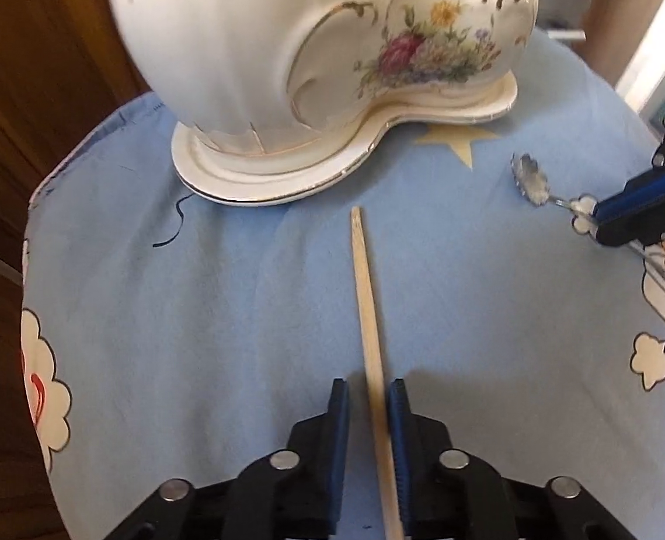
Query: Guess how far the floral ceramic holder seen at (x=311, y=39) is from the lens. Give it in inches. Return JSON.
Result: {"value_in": 3.3}
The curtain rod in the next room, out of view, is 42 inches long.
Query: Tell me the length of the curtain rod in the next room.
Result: 42 inches
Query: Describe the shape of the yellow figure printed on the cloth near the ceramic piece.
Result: It is a star with pointed tips, partly hidden by the ceramic piece.
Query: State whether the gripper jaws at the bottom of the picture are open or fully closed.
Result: Slightly open
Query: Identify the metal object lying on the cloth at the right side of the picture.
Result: It is a silver-coloured spoon with a decorative, scalloped-looking bowl.
